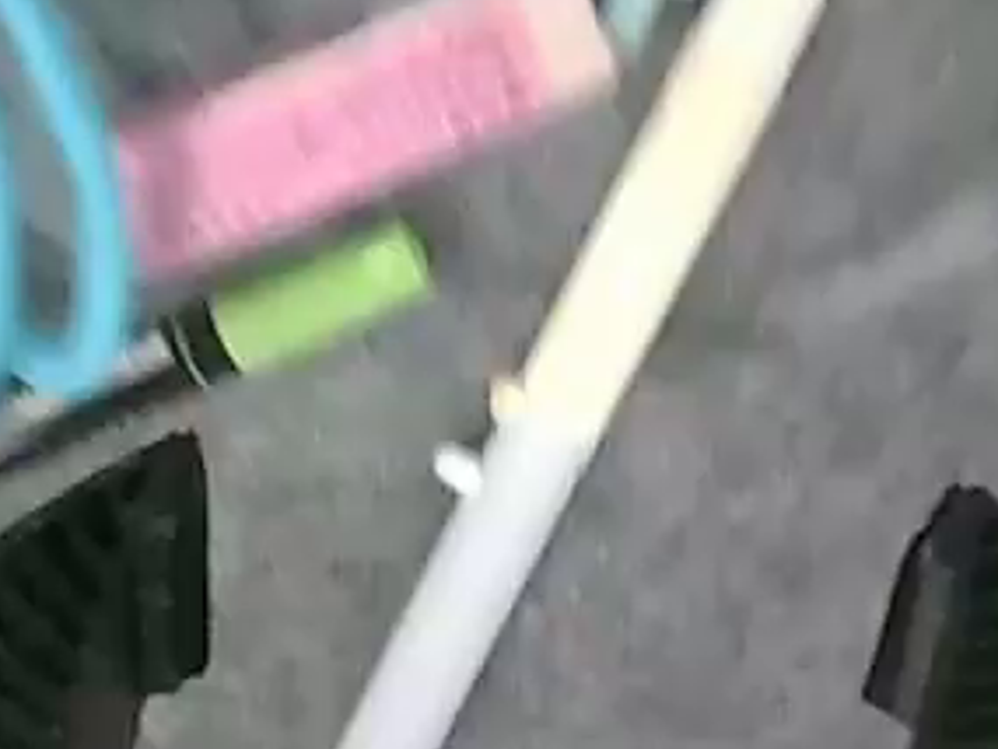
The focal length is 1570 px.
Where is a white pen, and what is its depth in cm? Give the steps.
Position in the image: (670, 194)
Edges: (518, 382), (605, 428)
Span in the image = sqrt((605 - 518)^2 + (428 - 382)^2) = 98 px
True span ≈ 1.2 cm
Depth = focal length * true span / span in the image = 1570 * 1.2 / 98 = 19.2 cm
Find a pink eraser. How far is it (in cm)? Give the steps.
Position in the image: (327, 131)
Edges: (131, 216), (594, 9)
Span in the image = sqrt((594 - 131)^2 + (216 - 9)^2) = 507 px
True span ≈ 5.6 cm
Depth = focal length * true span / span in the image = 1570 * 5.6 / 507 = 17.3 cm
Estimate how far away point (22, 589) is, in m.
0.110
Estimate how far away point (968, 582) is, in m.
0.112
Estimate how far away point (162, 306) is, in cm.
19.6
